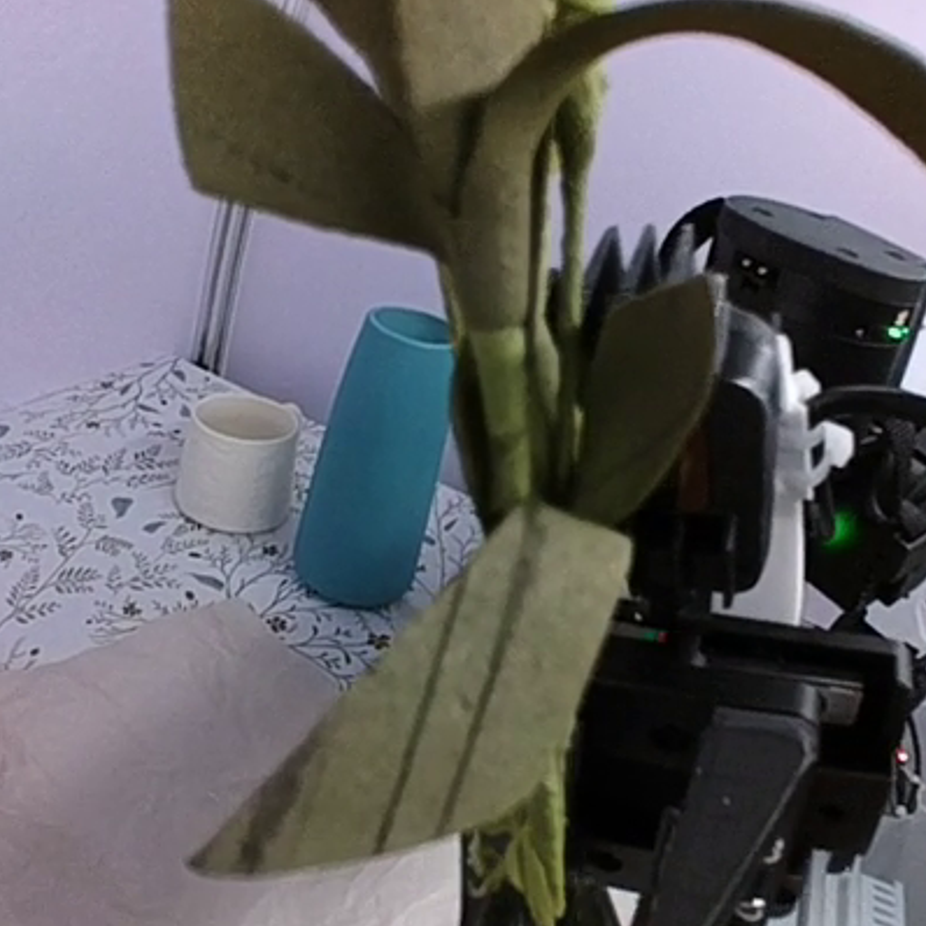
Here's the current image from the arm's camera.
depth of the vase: 54cm
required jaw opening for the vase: 9cm
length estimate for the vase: 22cm
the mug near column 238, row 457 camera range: 58cm
